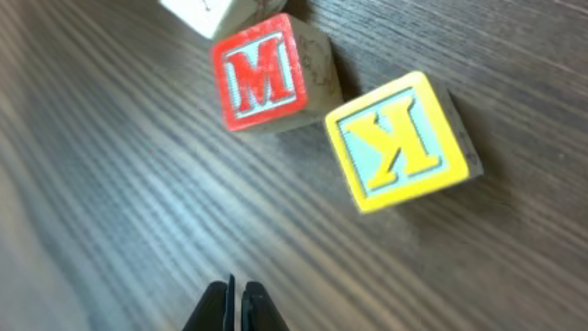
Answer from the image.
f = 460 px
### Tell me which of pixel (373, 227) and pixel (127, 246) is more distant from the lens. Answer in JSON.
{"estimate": "pixel (127, 246)"}

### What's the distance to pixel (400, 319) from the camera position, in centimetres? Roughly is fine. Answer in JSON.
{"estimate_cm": 15}

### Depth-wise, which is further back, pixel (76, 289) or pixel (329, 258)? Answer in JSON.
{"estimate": "pixel (76, 289)"}

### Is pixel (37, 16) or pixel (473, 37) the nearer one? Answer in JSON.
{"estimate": "pixel (473, 37)"}

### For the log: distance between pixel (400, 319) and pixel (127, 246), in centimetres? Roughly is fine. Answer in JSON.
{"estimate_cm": 13}

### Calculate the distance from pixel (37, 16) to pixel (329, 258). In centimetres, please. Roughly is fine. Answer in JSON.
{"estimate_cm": 21}

